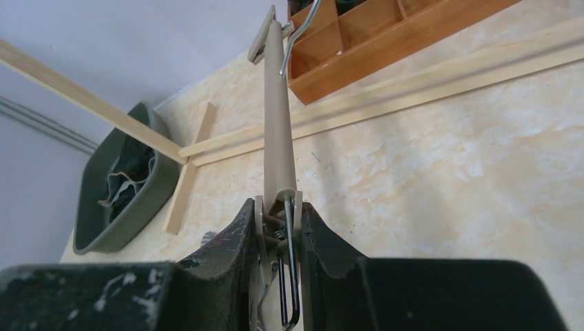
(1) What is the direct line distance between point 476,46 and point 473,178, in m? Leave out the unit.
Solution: 0.166
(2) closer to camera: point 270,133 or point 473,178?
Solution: point 270,133
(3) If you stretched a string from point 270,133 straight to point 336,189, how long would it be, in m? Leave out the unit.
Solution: 0.203
